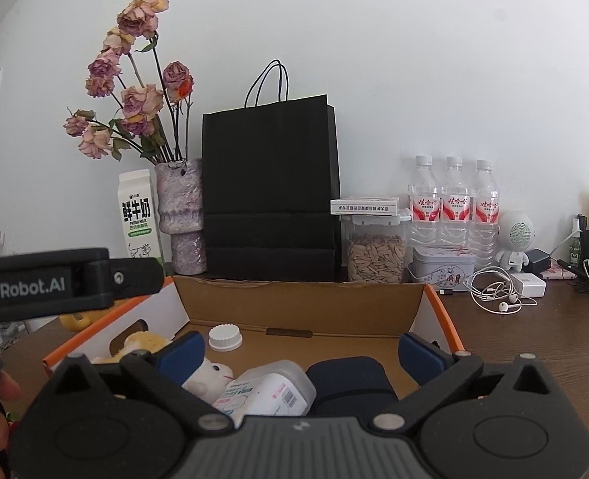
I'd like the distance from the camera to the white cap at (225, 337). [cm] Return JSON.
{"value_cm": 32.7}
How much distance separates the camera from the yellow-and-white plush toy at (206, 375)? [cm] Return JSON.
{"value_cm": 21.6}
What's farther from the viewpoint: the open cardboard box at (302, 299) or point (207, 86)? Return JSON.
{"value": "point (207, 86)"}
